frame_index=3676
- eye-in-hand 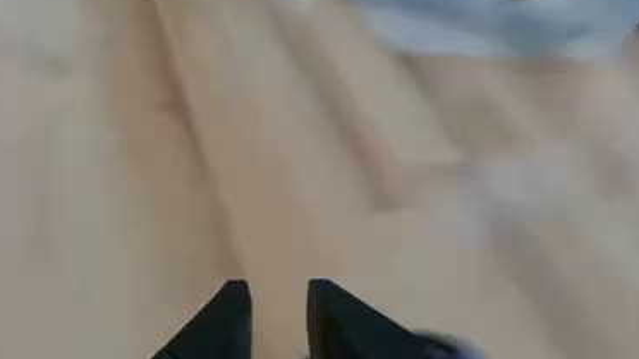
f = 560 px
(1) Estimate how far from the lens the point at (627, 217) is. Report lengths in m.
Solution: About 0.303 m
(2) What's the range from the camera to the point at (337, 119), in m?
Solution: About 0.289 m
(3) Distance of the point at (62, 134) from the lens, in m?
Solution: About 0.226 m
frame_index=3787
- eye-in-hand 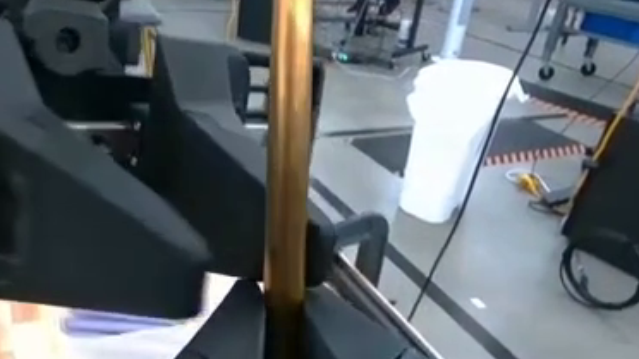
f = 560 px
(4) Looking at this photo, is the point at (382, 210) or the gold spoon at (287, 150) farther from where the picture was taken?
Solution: The point at (382, 210)
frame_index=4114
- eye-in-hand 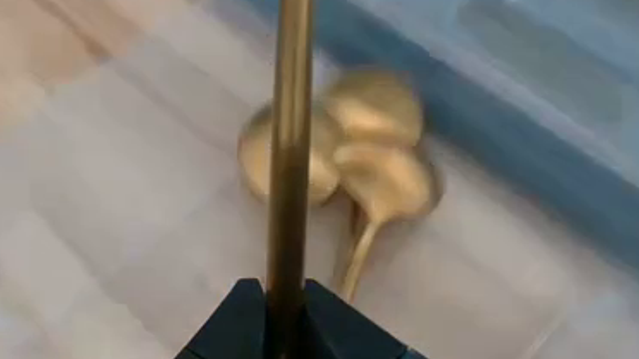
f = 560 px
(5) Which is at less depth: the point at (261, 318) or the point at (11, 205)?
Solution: The point at (261, 318)
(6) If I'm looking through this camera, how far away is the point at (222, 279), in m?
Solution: About 0.194 m
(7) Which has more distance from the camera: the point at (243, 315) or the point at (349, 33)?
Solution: The point at (349, 33)
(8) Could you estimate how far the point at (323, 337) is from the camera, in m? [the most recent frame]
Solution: About 0.082 m
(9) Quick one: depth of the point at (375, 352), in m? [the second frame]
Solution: About 0.075 m
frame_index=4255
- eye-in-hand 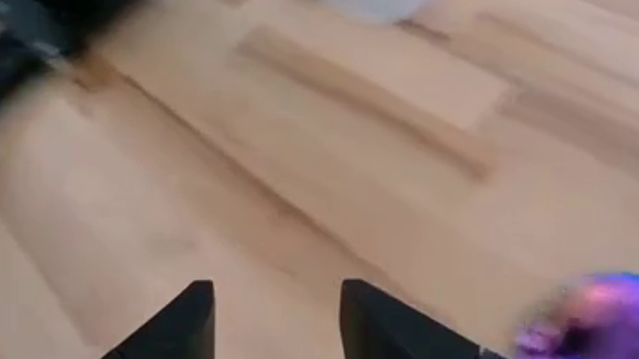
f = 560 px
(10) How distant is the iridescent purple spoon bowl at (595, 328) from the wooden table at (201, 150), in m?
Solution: About 0.234 m
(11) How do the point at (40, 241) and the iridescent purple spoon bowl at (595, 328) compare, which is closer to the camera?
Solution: The iridescent purple spoon bowl at (595, 328)
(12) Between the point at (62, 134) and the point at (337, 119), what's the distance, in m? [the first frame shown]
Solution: About 0.134 m
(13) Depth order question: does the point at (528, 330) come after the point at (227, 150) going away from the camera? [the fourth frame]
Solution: No
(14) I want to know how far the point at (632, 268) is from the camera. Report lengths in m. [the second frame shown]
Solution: About 2.149 m
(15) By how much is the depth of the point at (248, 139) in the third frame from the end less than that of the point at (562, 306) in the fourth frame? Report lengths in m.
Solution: 0.128 m
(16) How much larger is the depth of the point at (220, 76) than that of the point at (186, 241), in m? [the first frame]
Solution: About 0.076 m
